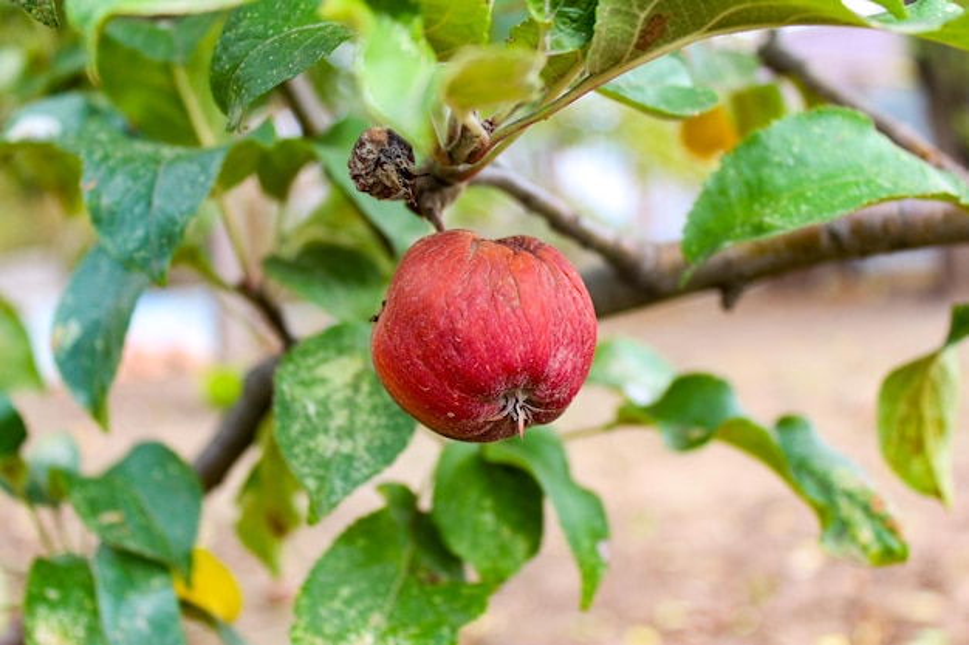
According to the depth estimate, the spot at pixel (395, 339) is 36cm from the camera.
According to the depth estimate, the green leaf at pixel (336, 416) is 43cm from the camera.
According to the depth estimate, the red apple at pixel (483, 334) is 35cm from the camera.
